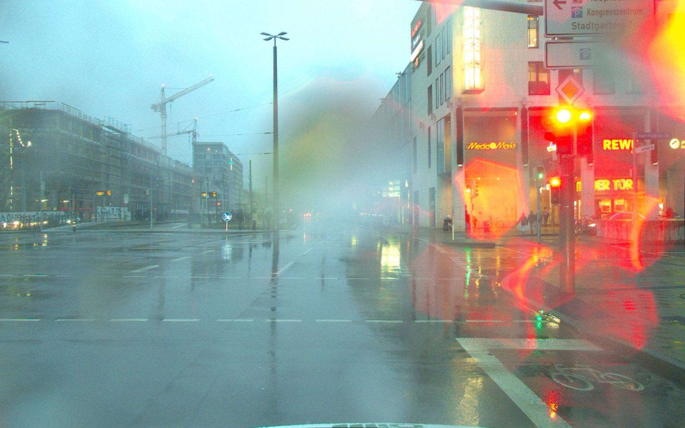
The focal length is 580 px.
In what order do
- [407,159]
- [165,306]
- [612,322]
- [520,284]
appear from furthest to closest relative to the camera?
[407,159] > [520,284] > [165,306] > [612,322]

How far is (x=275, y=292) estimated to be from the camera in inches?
408

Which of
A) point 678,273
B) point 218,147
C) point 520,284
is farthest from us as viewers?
point 218,147

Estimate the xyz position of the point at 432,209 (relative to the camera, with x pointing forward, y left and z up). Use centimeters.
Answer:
(5648, -825, 12)

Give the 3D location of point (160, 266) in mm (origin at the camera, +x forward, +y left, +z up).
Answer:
(14835, 4831, -1380)

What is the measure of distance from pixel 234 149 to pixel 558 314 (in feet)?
107

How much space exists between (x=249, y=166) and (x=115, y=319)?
32210 mm

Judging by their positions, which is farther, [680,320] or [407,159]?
[407,159]

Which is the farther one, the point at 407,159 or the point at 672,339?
the point at 407,159

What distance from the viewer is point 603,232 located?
27.2 meters

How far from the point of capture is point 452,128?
4574 cm

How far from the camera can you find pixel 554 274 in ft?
35.5

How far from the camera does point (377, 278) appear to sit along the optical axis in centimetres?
5667

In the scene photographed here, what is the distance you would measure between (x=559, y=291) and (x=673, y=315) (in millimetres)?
2501

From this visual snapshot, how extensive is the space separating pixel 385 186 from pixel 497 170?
40.0 ft

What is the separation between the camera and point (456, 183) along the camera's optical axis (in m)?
45.3

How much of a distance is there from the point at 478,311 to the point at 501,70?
460 centimetres

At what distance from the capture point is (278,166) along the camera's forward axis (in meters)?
45.5

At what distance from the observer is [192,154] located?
38492mm

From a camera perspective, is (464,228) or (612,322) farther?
(464,228)

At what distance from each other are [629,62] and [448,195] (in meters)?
40.8

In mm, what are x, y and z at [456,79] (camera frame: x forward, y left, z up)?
(11128, -2096, 2416)

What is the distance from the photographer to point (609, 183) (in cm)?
5102
